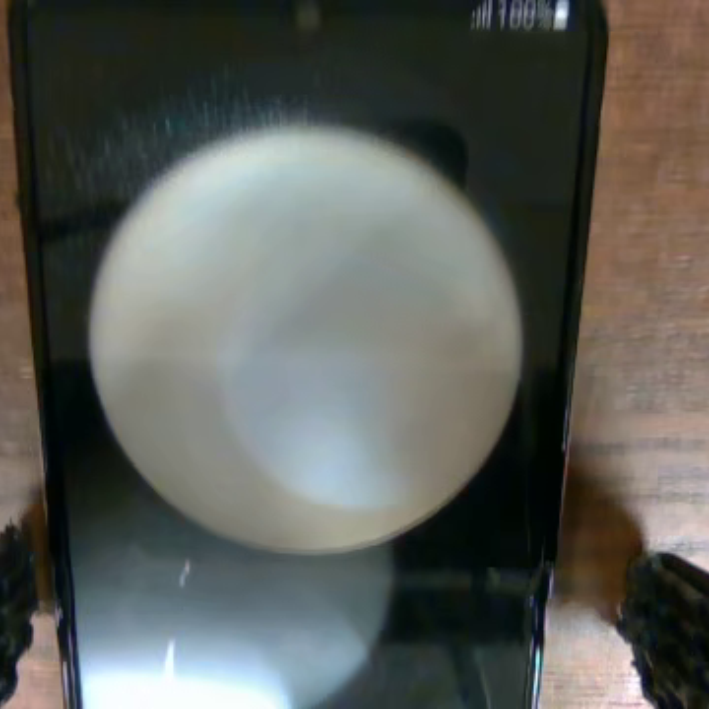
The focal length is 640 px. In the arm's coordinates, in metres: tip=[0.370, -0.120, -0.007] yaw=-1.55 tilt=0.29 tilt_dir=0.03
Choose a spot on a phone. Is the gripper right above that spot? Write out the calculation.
Phone: pixel (209, 621)
Where the gripper would land: (337, 575)
Error right in the image ≈ -0.020 m
Error up in the image ≈ -0.009 m
Image right, in the arm's axes = (cos(yaw), sin(yaw)) = (cos(-1.55), sin(-1.55)) = (0.021, -1.000)
Image up, in the arm's axes = (-sin(yaw), cos(yaw)) = (1.000, 0.021)
Move = error right × image right + error up × image up = -0.020 × (0.021, -1.000) + (-0.009) × (1.000, 0.021) = (-0.009, 0.020) m
Target = tip + move = (0.370, -0.120) + (-0.009, 0.020) = (0.361, -0.100) m
Length of the move = √((-0.009)² + 0.020²) = 0.022 m
Lined up (within 0.02 m)? 0.022 ≥ 0.02, so no
